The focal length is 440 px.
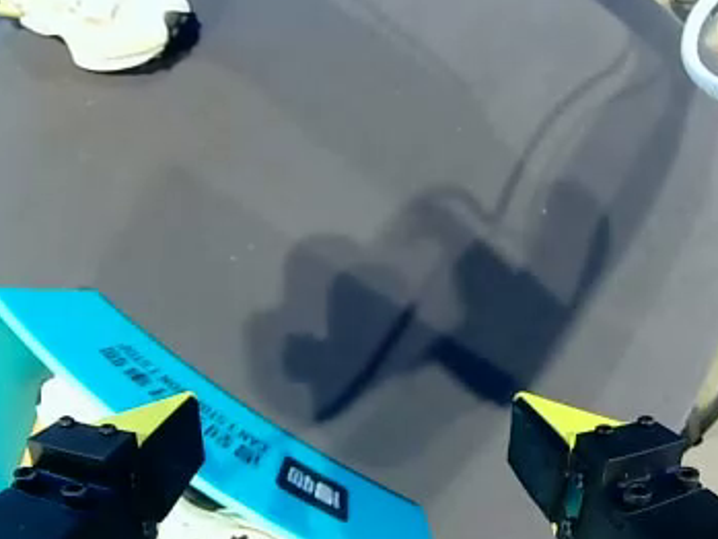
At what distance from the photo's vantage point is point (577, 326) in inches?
14.33

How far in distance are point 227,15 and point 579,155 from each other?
0.377 m

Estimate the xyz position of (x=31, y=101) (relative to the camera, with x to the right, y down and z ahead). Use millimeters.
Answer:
(-373, -182, 364)

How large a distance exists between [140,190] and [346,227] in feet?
0.639

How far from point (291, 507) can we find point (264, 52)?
0.380 metres

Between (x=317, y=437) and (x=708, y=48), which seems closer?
(x=317, y=437)

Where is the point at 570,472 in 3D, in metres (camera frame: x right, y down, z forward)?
(0.044, 0.044, 0.077)

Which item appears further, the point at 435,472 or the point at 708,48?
the point at 708,48

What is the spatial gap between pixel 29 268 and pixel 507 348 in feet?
1.552

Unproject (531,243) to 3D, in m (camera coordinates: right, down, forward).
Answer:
(0.154, -0.021, 0.366)

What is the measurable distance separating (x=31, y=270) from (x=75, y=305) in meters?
0.121

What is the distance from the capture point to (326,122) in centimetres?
36.7

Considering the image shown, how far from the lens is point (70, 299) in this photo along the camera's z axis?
30.6 cm

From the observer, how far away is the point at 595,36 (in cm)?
37.7

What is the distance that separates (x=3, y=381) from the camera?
10.46 inches

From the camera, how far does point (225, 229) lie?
1.187 ft

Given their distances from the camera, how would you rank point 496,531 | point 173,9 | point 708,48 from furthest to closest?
point 708,48, point 496,531, point 173,9

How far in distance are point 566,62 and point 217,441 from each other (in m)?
0.463

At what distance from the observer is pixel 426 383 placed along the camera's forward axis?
0.359 metres

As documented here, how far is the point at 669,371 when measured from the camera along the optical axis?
0.364 metres

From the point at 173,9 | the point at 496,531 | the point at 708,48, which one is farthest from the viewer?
the point at 708,48

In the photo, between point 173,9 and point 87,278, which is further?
point 87,278

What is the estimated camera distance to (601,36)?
0.378 metres
